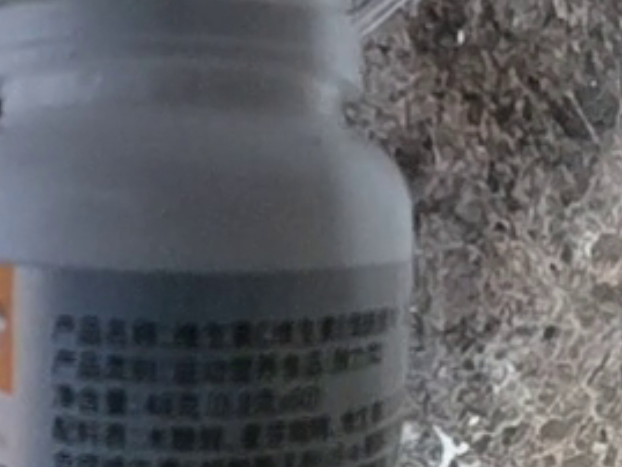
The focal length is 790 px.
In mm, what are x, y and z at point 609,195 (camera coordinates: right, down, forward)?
(48, -5, 121)

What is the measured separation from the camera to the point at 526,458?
0.497 feet

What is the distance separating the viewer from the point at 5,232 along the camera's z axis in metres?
0.057

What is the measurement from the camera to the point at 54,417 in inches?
2.23

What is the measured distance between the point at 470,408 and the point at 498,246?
36mm

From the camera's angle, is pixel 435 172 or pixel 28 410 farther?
pixel 435 172

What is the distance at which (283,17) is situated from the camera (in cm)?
6.5

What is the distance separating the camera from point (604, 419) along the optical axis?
141 mm

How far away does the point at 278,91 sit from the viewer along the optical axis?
0.064 meters

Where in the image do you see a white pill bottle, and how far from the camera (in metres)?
(176, 338), 0.057 metres

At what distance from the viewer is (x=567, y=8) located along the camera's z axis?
0.358ft

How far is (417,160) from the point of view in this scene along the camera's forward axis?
129mm

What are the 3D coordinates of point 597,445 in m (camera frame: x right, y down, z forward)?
(0.056, 0.041, 0.144)

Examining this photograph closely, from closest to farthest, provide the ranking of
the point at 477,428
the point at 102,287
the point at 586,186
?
the point at 102,287 < the point at 586,186 < the point at 477,428

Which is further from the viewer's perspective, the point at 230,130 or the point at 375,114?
the point at 375,114

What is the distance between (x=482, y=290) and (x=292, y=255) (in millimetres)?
84

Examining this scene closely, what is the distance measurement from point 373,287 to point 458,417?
9.5cm
